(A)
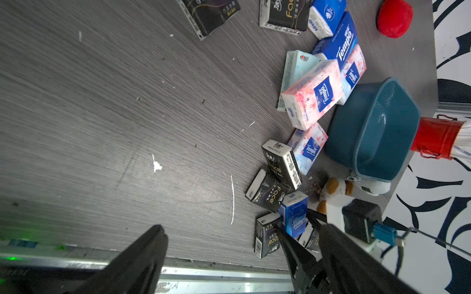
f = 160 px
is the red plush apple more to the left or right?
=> right
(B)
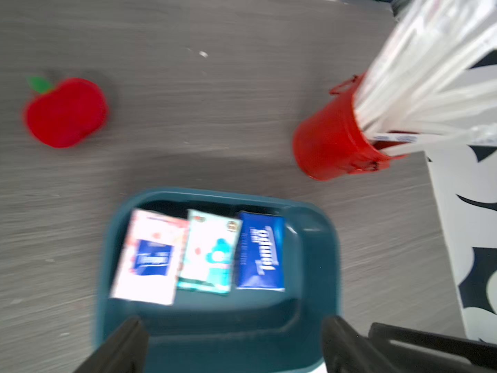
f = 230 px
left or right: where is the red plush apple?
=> left
